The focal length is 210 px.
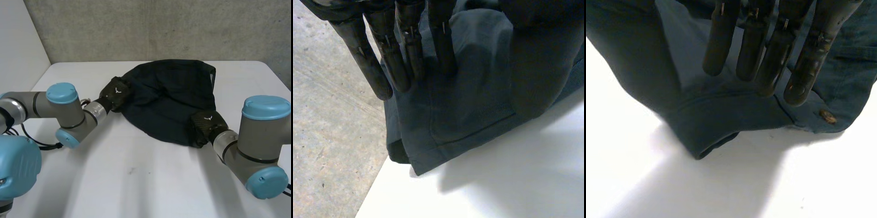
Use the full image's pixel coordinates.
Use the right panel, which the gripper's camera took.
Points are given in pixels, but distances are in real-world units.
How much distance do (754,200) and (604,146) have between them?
0.322 ft

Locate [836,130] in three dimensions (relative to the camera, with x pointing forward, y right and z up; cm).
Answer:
(21.8, 10.7, -2.2)

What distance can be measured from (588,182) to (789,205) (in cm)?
11.8

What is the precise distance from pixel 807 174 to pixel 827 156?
3.7cm

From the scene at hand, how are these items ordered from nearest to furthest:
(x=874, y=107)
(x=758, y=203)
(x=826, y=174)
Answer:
(x=758, y=203) < (x=826, y=174) < (x=874, y=107)

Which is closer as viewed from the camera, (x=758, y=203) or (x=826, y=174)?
(x=758, y=203)

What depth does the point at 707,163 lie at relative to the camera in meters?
0.140

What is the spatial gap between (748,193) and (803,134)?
9.1 centimetres

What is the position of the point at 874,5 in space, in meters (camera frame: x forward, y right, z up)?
(0.212, 0.143, 0.104)

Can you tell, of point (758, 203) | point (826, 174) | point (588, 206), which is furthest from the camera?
point (826, 174)

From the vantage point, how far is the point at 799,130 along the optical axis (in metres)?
0.204

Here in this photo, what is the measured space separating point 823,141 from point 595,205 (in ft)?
0.605

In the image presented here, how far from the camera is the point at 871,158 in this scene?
210mm

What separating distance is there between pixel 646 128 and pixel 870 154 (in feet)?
0.700

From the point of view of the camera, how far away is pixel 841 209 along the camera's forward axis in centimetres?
14.7

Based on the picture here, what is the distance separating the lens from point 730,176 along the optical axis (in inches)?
5.48

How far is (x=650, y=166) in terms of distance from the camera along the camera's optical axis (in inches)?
4.99

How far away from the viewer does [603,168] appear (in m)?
0.119

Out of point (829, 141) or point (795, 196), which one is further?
point (829, 141)

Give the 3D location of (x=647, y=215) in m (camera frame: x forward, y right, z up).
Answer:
(0.108, -0.043, -0.055)

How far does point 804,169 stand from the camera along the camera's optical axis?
0.166 m

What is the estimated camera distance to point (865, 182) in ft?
0.585

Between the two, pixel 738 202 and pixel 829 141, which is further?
pixel 829 141
